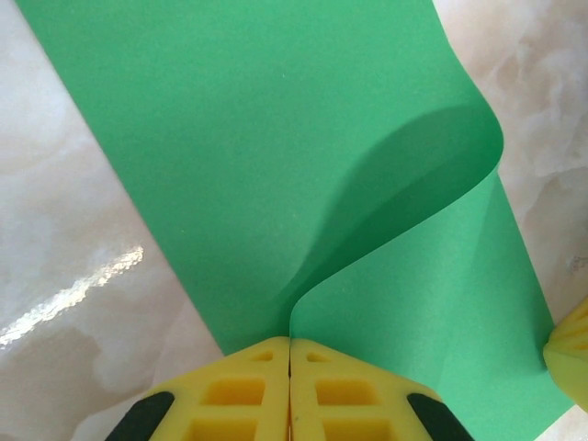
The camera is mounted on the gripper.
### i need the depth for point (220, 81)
Roughly 86 millimetres.

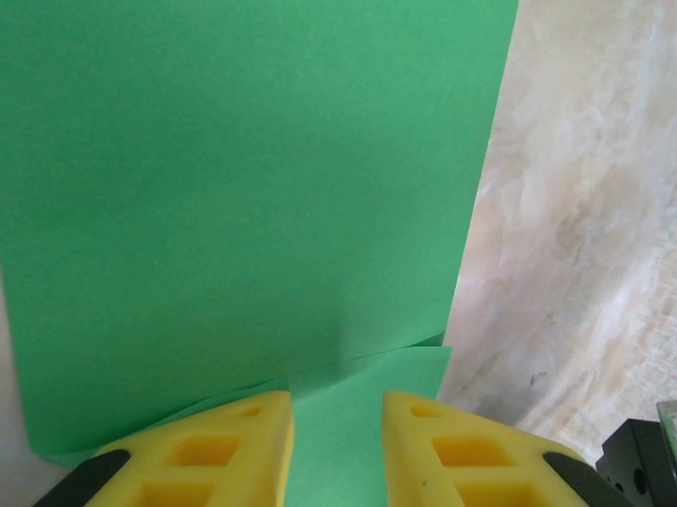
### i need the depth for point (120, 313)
Roughly 64 millimetres.

